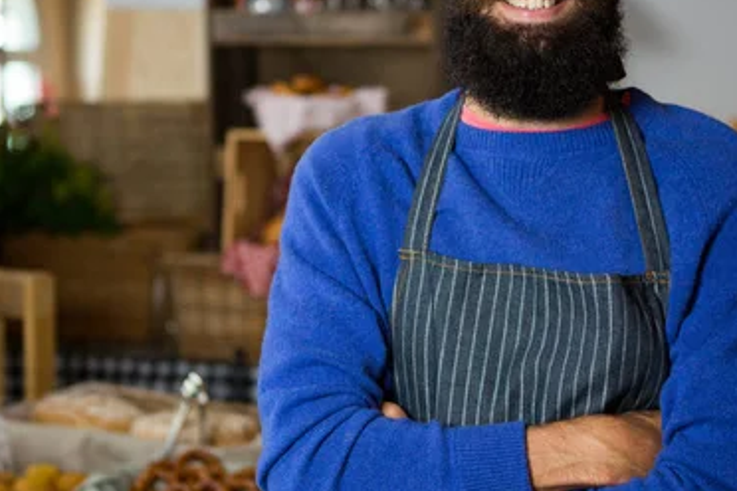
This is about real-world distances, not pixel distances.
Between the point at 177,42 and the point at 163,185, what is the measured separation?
201cm

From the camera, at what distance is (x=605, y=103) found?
71.9 inches

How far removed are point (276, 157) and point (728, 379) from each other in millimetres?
4362

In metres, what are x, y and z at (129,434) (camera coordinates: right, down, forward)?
(-0.48, 0.38, 3.02)

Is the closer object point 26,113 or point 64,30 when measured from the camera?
point 26,113

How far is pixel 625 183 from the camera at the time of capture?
1752 mm

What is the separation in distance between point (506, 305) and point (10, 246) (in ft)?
15.7

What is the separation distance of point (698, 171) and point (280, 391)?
54 cm

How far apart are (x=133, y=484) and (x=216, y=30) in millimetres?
3881

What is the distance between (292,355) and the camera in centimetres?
173

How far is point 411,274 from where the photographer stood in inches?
68.7

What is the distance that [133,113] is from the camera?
6976 millimetres

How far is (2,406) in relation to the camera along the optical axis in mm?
3214

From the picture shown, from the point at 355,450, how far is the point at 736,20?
16.1ft

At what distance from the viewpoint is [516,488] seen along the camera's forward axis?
1623mm

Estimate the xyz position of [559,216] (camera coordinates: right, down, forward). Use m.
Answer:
(0.22, -0.03, 1.73)

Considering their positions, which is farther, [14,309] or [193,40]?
[193,40]

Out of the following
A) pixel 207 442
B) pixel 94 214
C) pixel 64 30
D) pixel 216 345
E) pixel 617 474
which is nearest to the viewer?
pixel 617 474

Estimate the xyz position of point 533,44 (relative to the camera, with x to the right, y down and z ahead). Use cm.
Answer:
(19, -23, 173)

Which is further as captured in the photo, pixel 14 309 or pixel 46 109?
pixel 46 109

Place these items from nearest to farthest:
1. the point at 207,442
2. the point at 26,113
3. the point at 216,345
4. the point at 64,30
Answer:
1. the point at 207,442
2. the point at 216,345
3. the point at 26,113
4. the point at 64,30

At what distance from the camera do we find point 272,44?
270 inches

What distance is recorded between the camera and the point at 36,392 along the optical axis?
351cm
